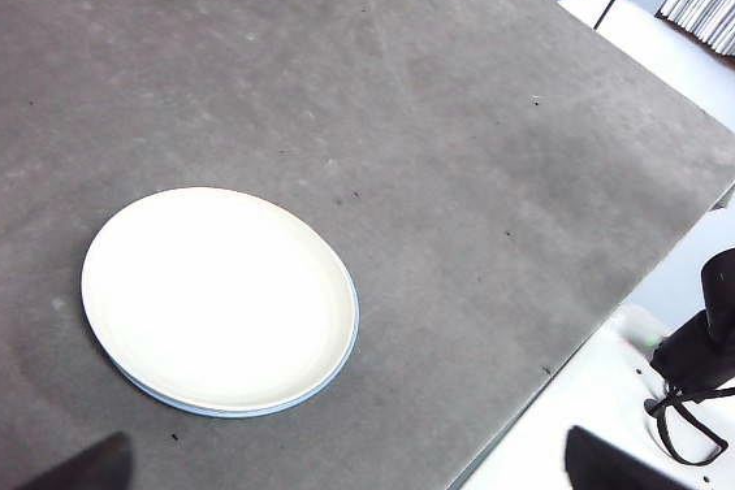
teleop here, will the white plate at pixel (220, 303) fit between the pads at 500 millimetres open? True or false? true
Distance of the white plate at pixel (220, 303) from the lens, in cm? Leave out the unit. 46.9
